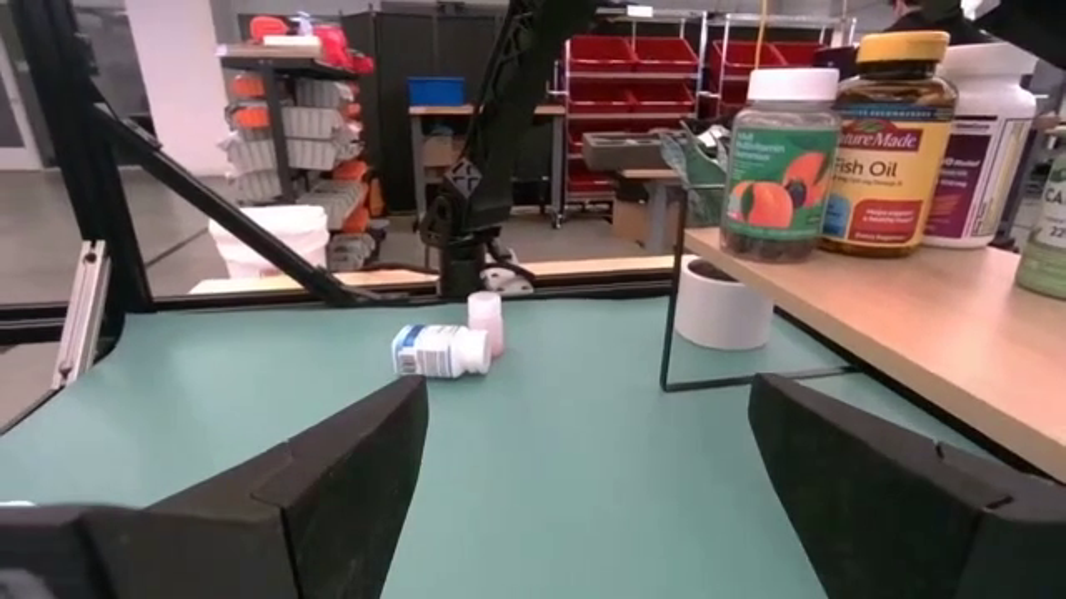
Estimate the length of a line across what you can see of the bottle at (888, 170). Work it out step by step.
Real size ≈ 13.3 cm
Opposite edges: (880, 256), (903, 32)
Apparent size = √((903 − 880)² + (256 − 32)²) = 225 px
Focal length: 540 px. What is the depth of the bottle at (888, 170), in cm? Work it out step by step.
Depth = focal length × real size ÷ apparent size = 540 × 13.3 ÷ 225 = 31.9 cm
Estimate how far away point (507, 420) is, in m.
0.433
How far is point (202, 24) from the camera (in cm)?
419.6
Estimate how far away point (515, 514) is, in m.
0.340
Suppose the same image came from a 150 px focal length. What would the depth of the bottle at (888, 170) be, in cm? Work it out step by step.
Depth = focal length × real size ÷ apparent size = 150 × 13.3 ÷ 225 = 8.9 cm
